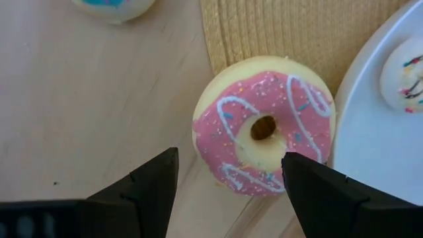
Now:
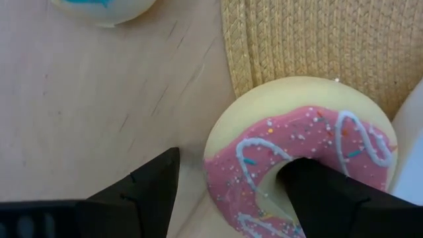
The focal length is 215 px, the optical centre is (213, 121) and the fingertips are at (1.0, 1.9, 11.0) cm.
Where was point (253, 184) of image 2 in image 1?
[232, 135]
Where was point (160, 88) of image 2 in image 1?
[156, 72]
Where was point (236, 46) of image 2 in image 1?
[213, 37]
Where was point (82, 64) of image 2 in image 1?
[95, 53]
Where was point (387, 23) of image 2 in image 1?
[324, 20]
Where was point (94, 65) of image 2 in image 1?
[104, 54]
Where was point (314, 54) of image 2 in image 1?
[273, 43]
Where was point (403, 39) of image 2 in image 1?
[337, 32]
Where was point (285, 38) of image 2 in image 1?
[250, 31]
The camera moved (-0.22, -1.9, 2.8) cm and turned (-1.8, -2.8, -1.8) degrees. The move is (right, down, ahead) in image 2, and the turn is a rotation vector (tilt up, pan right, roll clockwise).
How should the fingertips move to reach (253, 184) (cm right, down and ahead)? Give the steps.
In image 1: (232, 135)
Lens distortion: small
Without the rotation = (232, 135) rotated by (1.8, 2.8, 1.8) degrees = (242, 129)
Parallax in y = 129 - 184 = -55 px
Pixels from centre = 129 - 121 = 8 px
Depth = (focal length * move down - pixels from centre * move ahead) / parallax = (215 * (-1.9) - 8 * 2.8) / (-55) = (-408.5 - 22.4) / (-55) = -430.9 / (-55) = 7.8 cm
Right of the camera = (x - centre x) * depth / focal length = (253 - 213) * 7.8 / 215 = 1.5 cm
Down from the camera = (y - centre y) * depth / focal length = (184 - 121) * 7.8 / 215 = 2.3 cm
Offset = (right, down, depth) - fingertips = (1.5, 2.3, 7.8) - (1.0, 1.9, 11.0) = (0.5, 0.4, -3.2) cm
Would the fingertips close on that exact spot? maybe
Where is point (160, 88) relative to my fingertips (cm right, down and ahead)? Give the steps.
In image 1: (156, 72)
Lens distortion: small
Without the rotation = (156, 72) rotated by (1.8, 2.8, 1.8) degrees = (168, 64)
Parallax in y = 64 - 88 = -24 px
Pixels from centre = 64 - 121 = -57 px
Depth = (focal length * move down - pixels from centre * move ahead) / parallax = (215 * (-1.9) - (-57) * 2.8) / (-24) = (-408.5 - (-159.6)) / (-24) = -248.9 / (-24) = 10.4 cm
Right of the camera = (x - centre x) * depth / focal length = (160 - 213) * 10.4 / 215 = -2.6 cm
Down from the camera = (y - centre y) * depth / focal length = (88 - 121) * 10.4 / 215 = -1.6 cm
Offset = (right, down, depth) - fingertips = (-2.6, -1.6, 10.4) - (1.0, 1.9, 11.0) = (-3.6, -3.5, -0.6) cm
Would the fingertips close on that exact spot? no
